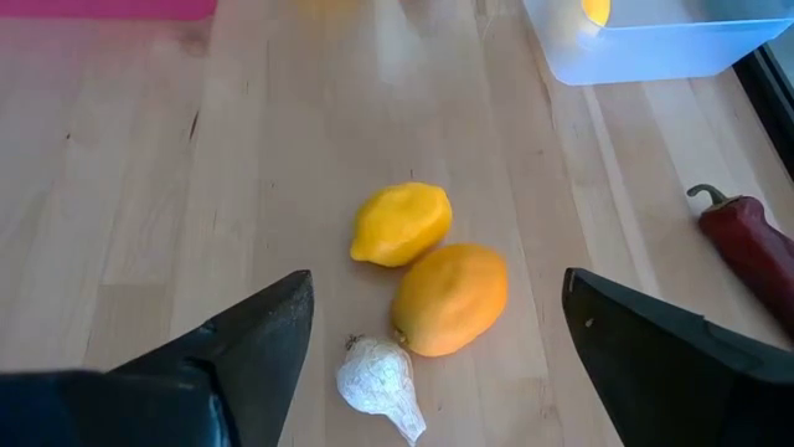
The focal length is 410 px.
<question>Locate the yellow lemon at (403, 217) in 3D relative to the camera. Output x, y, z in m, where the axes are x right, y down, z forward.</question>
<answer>(0.005, -0.002, 0.241)</answer>
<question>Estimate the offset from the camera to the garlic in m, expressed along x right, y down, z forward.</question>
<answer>(-0.010, 0.078, 0.210)</answer>
